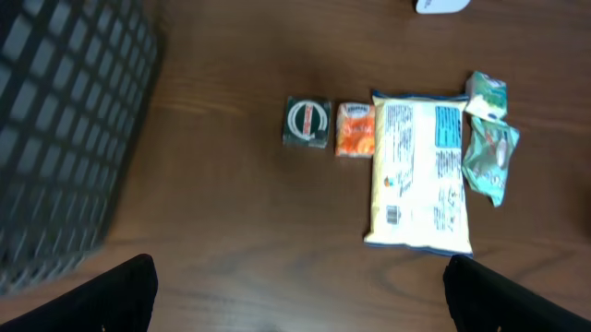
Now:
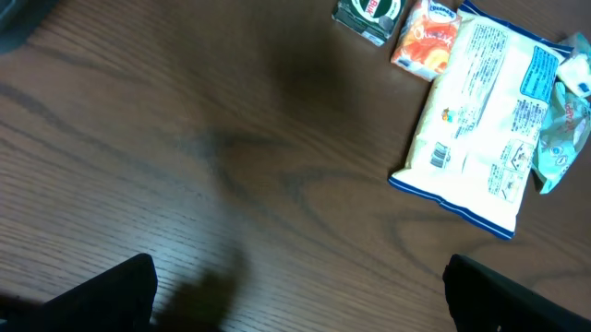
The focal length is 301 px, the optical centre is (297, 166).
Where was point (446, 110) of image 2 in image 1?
[386, 179]
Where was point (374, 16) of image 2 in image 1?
[310, 134]
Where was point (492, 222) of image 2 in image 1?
[452, 250]
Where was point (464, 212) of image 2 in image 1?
[428, 249]
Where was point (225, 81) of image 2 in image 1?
[227, 216]
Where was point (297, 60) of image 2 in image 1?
[270, 182]
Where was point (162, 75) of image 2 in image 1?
[186, 229]
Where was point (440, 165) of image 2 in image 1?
[395, 222]
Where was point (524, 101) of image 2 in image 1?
[441, 153]
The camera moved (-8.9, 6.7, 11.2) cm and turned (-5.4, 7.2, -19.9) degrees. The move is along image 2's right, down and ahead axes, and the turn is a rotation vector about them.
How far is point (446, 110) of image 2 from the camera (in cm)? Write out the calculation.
In image 1: (386, 179)
Lens distortion: small
Corrected for the turn = (386, 179) rotated by (5.4, -7.2, 19.9) degrees = (342, 173)
Parallax in x = 342 - 446 = -104 px
Pixels from centre = 342 - 297 = 45 px
Depth = (focal length · move right - pixels from centre · move ahead) / parallax = (301 · (-8.9) - 45 · 11.2) / (-104) = (-2678.9 - 504) / (-104) = -3182.9 / (-104) = 30.6 cm
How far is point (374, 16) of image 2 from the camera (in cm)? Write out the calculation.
In image 1: (310, 134)
Lens distortion: small
Corrected for the turn = (310, 134) rotated by (5.4, -7.2, 19.9) degrees = (288, 105)
Parallax in y = 105 - 16 = 89 px
Pixels from centre = 105 - 166 = -61 px
Depth = (focal length · move down - pixels from centre · move ahead) / parallax = (301 · 6.7 - (-61) · 11.2) / 89 = (2016.7 - (-683.2)) / 89 = 2699.9 / 89 = 30.3 cm
